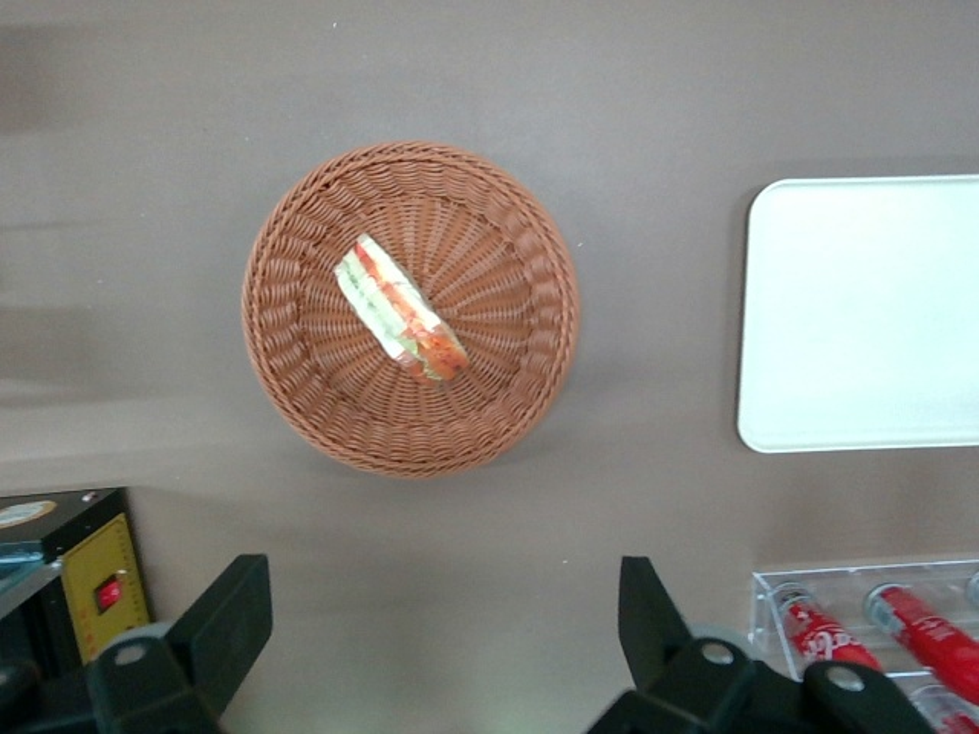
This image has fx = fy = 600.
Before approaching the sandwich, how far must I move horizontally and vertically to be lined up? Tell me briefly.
Just 0.059 m to the left and 0.052 m up.
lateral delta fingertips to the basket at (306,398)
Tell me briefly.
0.159 m to the left.
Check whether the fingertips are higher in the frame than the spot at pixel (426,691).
Yes.
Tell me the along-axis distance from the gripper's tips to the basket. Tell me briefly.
That'd be 0.386 m.
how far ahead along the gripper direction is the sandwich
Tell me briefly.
Looks like 0.322 m.
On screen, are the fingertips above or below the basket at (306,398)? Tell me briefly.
In the image, the fingertips are below the basket at (306,398).
